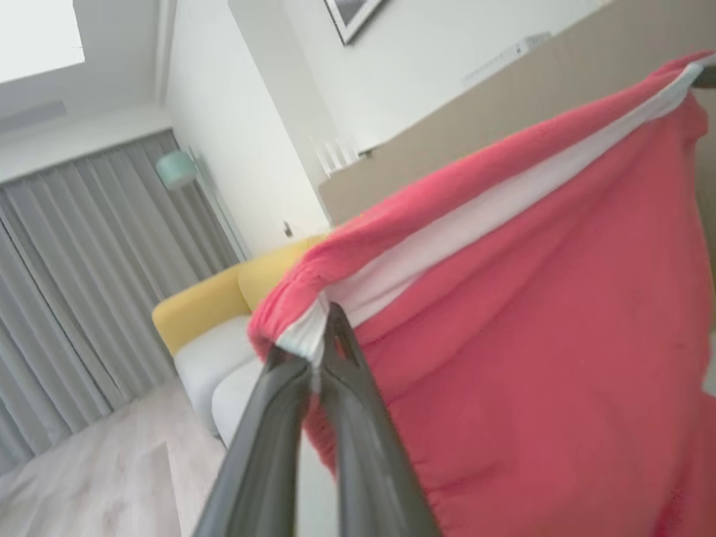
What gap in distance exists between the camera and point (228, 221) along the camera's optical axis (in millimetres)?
3116

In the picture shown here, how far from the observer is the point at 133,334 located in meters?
2.875

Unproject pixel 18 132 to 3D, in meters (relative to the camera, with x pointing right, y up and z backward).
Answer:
(-2.634, 1.076, -2.504)

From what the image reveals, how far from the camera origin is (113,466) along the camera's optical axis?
5.683 feet

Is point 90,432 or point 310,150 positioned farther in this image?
point 90,432

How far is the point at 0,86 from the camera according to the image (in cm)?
201.6

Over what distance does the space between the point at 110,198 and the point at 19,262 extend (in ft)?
2.799

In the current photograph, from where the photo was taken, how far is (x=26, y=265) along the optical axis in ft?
8.260

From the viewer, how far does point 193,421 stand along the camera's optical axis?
190.0cm

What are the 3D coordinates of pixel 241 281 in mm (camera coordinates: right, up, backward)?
(-797, -88, -2417)

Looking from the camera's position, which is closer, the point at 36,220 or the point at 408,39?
the point at 408,39

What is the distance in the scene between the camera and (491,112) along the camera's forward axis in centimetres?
99.1

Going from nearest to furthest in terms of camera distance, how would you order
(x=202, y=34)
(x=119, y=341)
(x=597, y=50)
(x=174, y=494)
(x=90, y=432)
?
(x=597, y=50) < (x=174, y=494) < (x=202, y=34) < (x=90, y=432) < (x=119, y=341)

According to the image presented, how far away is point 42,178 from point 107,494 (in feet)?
8.347

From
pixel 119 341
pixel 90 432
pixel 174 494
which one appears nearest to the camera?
pixel 174 494

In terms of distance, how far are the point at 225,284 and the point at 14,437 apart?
6.743ft

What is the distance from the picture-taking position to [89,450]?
2.098 metres

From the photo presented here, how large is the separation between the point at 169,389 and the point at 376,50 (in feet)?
8.595

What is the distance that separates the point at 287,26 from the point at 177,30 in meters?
0.928

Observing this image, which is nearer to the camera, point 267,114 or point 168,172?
point 267,114

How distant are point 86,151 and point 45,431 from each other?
2286 mm

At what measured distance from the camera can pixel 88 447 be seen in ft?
7.005

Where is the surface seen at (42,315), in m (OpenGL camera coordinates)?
(-2.487, -0.363, -2.540)
